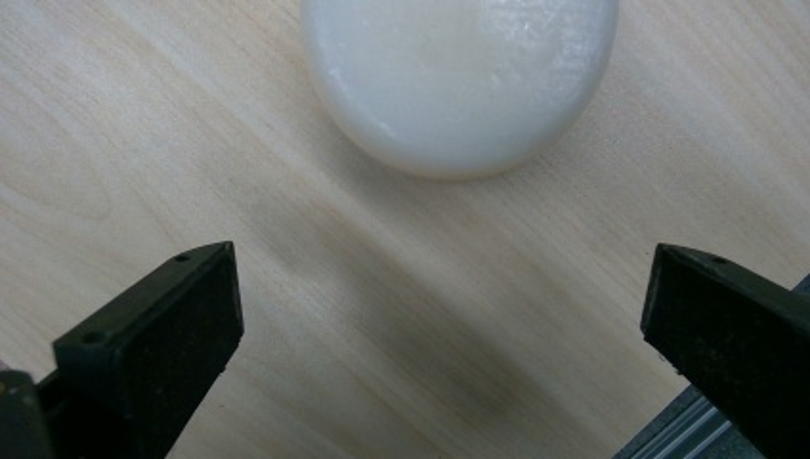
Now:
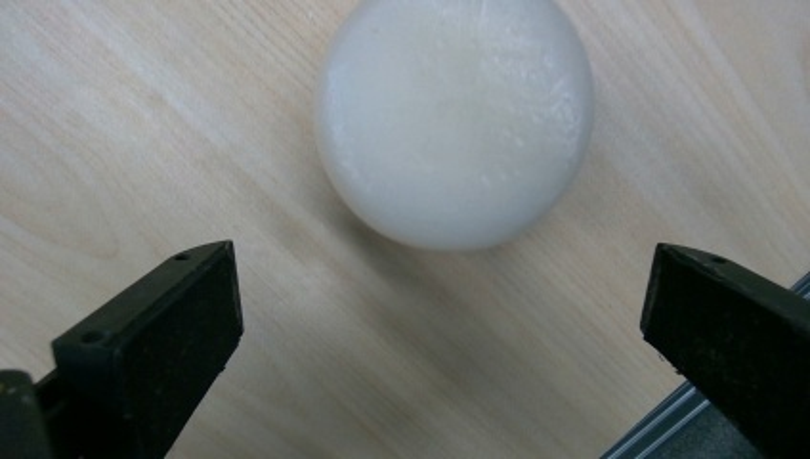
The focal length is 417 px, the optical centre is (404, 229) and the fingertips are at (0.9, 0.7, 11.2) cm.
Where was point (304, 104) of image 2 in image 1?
[298, 41]
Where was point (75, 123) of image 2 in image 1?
[62, 76]
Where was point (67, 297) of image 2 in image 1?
[61, 262]
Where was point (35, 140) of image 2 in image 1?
[23, 96]
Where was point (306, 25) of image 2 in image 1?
out of view
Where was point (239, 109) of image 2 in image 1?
[230, 51]
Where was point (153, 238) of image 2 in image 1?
[146, 195]
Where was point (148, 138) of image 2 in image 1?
[137, 88]
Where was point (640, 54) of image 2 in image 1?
out of view
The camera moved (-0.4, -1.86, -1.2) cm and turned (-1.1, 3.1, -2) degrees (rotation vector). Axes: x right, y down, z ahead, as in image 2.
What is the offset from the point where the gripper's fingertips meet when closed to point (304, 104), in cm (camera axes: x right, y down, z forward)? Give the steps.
Match in image 1: (298, 41)
Lens distortion: small
Without the rotation = (298, 41) rotated by (1.1, -3.1, 2) degrees = (280, 24)
Parallax in y = 24 - 104 = -80 px
Pixels from centre = 24 - 229 = -205 px
Depth = (focal length * move down - pixels from centre * move ahead) / parallax = (417 * (-1.86) - (-205) * (-1.2)) / (-80) = (-775.62 - 246) / (-80) = -1021.62 / (-80) = 12.8 cm
Right of the camera = (x - centre x) * depth / focal length = (304 - 404) * 12.8 / 417 = -3.1 cm
Down from the camera = (y - centre y) * depth / focal length = (104 - 229) * 12.8 / 417 = -3.8 cm
From the fingertips = (right, down, depth) - fingertips = (-3.1, -3.8, 12.8) - (0.9, 0.7, 11.2) = (-4.0, -4.5, 1.6) cm
Between the fingers? no
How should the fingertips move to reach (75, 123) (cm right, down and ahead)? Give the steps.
Match in image 1: (62, 76)
Lens distortion: small
Without the rotation = (62, 76) rotated by (1.1, -3.1, 2) degrees = (26, 46)
Parallax in y = 46 - 123 = -77 px
Pixels from centre = 46 - 229 = -183 px
Depth = (focal length * move down - pixels from centre * move ahead) / parallax = (417 * (-1.86) - (-183) * (-1.2)) / (-77) = (-775.62 - 219.6) / (-77) = -995.22 / (-77) = 12.9 cm
Right of the camera = (x - centre x) * depth / focal length = (75 - 404) * 12.9 / 417 = -10.2 cm
Down from the camera = (y - centre y) * depth / focal length = (123 - 229) * 12.9 / 417 = -3.3 cm
From the fingertips = (right, down, depth) - fingertips = (-10.2, -3.3, 12.9) - (0.9, 0.7, 11.2) = (-11.1, -4.0, 1.7) cm
Between the fingers? no
